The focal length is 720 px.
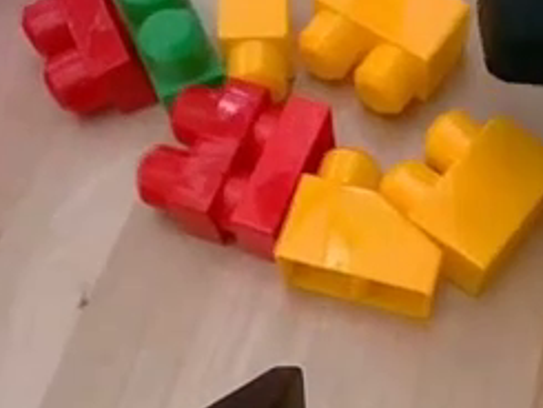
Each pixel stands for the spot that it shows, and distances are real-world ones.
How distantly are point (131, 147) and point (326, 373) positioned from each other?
0.138 metres

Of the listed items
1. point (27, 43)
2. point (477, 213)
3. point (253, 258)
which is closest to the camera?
point (477, 213)

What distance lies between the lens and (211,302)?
1.016ft

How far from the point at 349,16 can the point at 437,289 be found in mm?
128

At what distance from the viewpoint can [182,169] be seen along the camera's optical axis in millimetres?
309

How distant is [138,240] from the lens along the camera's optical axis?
0.327m

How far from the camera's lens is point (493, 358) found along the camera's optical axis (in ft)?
0.924

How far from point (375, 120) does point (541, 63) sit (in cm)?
10.7

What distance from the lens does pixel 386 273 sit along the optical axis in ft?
0.894

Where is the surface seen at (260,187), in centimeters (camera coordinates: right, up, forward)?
(-0.3, 0.6, 30.1)

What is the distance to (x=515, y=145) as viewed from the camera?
0.286 meters

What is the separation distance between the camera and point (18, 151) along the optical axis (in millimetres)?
355

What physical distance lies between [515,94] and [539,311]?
11.1 cm

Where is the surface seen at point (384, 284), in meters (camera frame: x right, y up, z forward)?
(0.044, -0.031, 0.275)

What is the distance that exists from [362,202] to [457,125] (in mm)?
56

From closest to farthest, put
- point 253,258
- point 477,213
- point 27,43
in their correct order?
point 477,213, point 253,258, point 27,43

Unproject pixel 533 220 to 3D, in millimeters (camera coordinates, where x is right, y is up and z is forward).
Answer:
(110, -6, 290)

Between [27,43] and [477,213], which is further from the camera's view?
[27,43]

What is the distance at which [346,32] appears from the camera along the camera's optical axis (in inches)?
13.06

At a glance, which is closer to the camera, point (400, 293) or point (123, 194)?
point (400, 293)

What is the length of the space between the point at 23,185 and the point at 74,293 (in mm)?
58

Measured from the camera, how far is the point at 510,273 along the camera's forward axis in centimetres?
29.7

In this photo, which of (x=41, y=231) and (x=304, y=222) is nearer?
(x=304, y=222)
